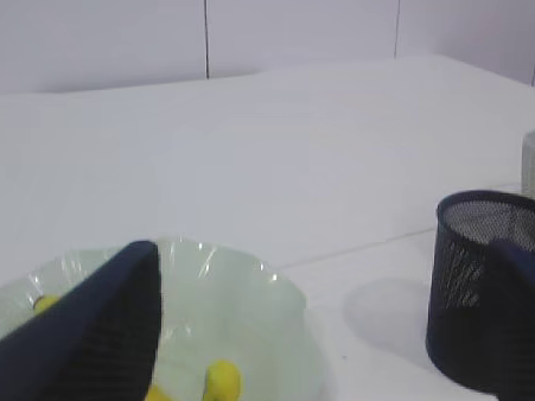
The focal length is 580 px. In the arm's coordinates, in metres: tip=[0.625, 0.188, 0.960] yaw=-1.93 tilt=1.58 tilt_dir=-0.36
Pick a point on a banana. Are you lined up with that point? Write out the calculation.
Banana: pixel (223, 390)
Where the gripper would land, going straight down: below the picture
Offset right in the picture ≈ -0.033 m
Offset up in the picture ≈ 0.100 m
Picture right, in the arm's axes = (cos(yaw), sin(yaw)) = (cos(-1.93), sin(-1.93)) = (-0.352, -0.936)
Picture up, in the arm's axes = (-sin(yaw), cos(yaw)) = (0.936, -0.352)
Move = offset right × picture right + offset up × picture up = -0.033 × (-0.352, -0.936) + 0.100 × (0.936, -0.352) = (0.105, -0.004) m
Goal = tip + move = (0.625, 0.188) + (0.105, -0.004) = (0.730, 0.184) m
Length of the move = √(0.105² + (-0.004)²) = 0.105 m
Lined up (within 0.02 m)? 0.105 ≥ 0.02, so no
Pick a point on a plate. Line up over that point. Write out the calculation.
Plate: pixel (249, 301)
Where the gripper would land, going straight down: below the picture
Offset right in the picture ≈ -0.035 m
Offset up in the picture ≈ 0.238 m
Picture right, in the arm's axes = (cos(yaw), sin(yaw)) = (cos(-1.93), sin(-1.93)) = (-0.352, -0.936)
Picture up, in the arm's axes = (-sin(yaw), cos(yaw)) = (0.936, -0.352)
Move = offset right × picture right + offset up × picture up = -0.035 × (-0.352, -0.936) + 0.238 × (0.936, -0.352) = (0.235, -0.051) m
Goal = tip + move = (0.625, 0.188) + (0.235, -0.051) = (0.860, 0.137) m
Length of the move = √(0.235² + (-0.051)²) = 0.240 m
Lined up already (within 0.02 m)? 0.240 ≥ 0.02, so no
